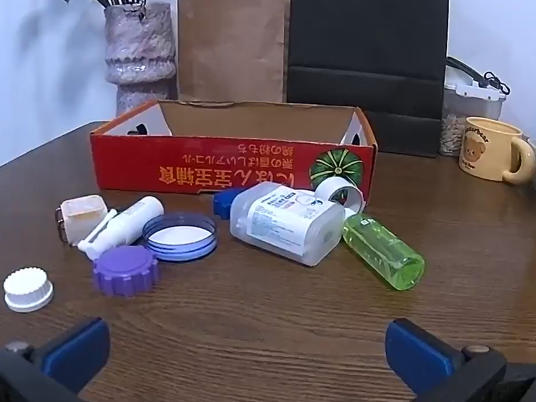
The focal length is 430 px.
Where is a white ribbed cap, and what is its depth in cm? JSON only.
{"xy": [27, 287], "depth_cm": 29.3}
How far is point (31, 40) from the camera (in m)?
0.86
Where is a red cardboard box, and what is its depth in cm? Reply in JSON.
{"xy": [163, 145], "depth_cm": 46.9}
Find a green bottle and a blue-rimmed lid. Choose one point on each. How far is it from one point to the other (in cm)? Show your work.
Green bottle: at (398, 263), depth ≈ 31.2 cm
Blue-rimmed lid: at (177, 238), depth ≈ 39.0 cm
Offset across the image ≈ 18.2 cm
Depth offset = 39.0 - 31.2 = 7.8 cm
Straight-line distance = √(offset across the image² + depth offset²) = √(18.2² + 7.8²) = 19.8 cm
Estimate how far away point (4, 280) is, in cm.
32.8
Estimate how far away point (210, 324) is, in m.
0.29
